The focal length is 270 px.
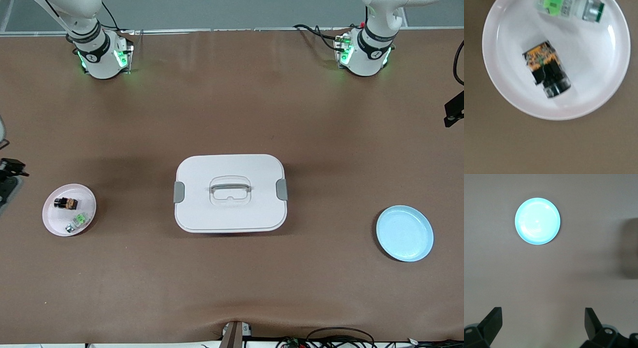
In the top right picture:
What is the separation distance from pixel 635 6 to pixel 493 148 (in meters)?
0.279

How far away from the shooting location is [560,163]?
39.5cm

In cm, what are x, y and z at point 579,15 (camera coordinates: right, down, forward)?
(3.2, -8.2, 30.7)

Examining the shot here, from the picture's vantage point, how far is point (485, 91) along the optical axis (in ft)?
1.249

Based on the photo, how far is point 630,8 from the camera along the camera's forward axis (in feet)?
1.057

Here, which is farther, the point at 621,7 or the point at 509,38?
the point at 509,38

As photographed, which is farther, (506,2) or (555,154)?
(555,154)

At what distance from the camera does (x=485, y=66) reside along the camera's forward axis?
37.0 centimetres

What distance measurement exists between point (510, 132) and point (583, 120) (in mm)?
107

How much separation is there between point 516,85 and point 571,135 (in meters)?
0.104

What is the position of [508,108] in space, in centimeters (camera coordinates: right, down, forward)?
(-6.0, 3.1, 38.3)

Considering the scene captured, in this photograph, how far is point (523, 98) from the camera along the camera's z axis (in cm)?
36.8

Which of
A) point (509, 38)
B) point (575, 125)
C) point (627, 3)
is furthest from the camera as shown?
point (575, 125)

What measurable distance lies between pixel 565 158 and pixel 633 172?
3.88 inches

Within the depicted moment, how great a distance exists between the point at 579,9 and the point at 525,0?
7.4 centimetres

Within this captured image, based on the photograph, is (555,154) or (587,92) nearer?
(587,92)

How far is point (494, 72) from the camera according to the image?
359 millimetres

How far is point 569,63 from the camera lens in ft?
1.150

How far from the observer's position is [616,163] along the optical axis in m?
0.382

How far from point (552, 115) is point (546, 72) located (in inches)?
2.51

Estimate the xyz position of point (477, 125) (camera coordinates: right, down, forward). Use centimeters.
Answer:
(-10.8, 5.7, 39.8)

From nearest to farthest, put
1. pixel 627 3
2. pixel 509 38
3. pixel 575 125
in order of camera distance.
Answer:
pixel 627 3 < pixel 509 38 < pixel 575 125

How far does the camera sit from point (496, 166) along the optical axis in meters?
0.414
